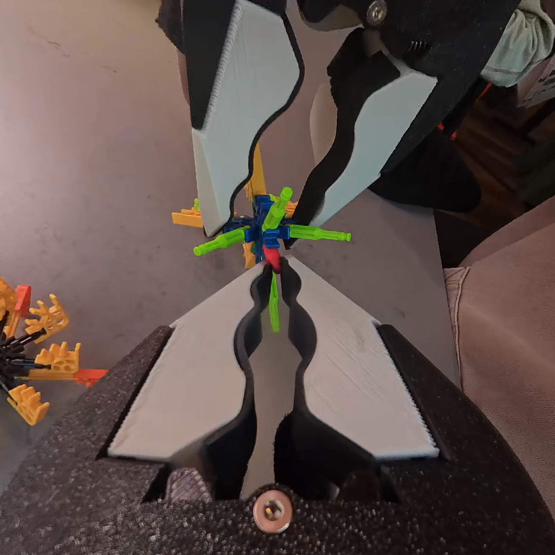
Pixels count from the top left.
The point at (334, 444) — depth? 2.6 in
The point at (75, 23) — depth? 11.1 in
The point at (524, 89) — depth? 104.3 in
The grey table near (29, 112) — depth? 8.6 in
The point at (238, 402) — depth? 2.8 in
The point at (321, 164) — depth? 6.1 in
